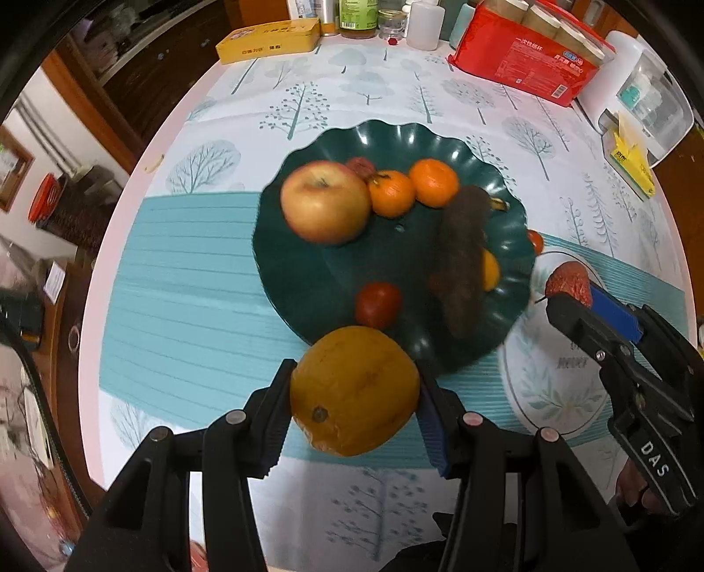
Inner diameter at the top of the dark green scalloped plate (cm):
23.0
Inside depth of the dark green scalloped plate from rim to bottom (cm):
2.0
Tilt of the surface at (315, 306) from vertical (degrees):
63
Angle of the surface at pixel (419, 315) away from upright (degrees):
82
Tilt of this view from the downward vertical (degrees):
17
